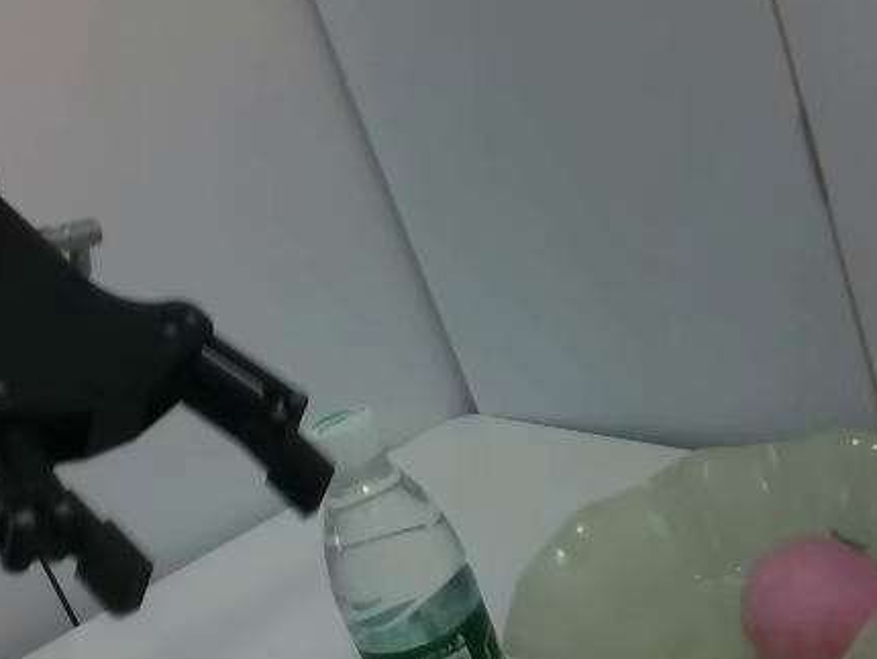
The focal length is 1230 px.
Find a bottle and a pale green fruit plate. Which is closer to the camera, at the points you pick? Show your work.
Bottle: pixel (406, 588), depth ≈ 51.1 cm
Pale green fruit plate: pixel (629, 598), depth ≈ 60.9 cm
Depths: 51.1 < 60.9
Answer: bottle
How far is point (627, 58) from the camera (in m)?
0.693
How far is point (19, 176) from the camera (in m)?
0.851
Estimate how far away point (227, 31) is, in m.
0.907
